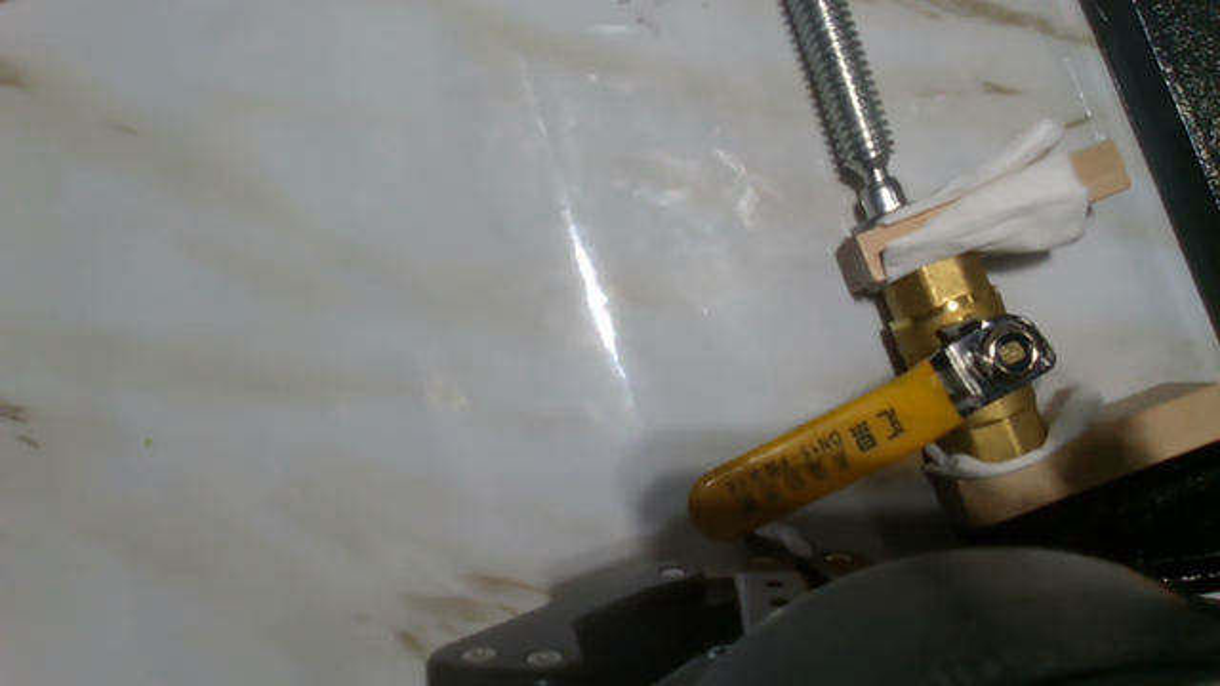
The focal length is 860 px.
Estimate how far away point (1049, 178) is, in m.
0.23
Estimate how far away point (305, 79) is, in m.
0.27
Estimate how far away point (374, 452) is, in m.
0.27
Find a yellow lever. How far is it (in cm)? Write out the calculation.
Pixel: (858, 439)
Endpoints: (697, 527), (1038, 333)
Apparent size = sqrt((1038 - 697)^2 + (527 - 333)^2) = 392 px
True size: about 9.9 cm
Depth = focal length * true size / apparent size = 860 * 9.9 / 392 = 21.7 cm
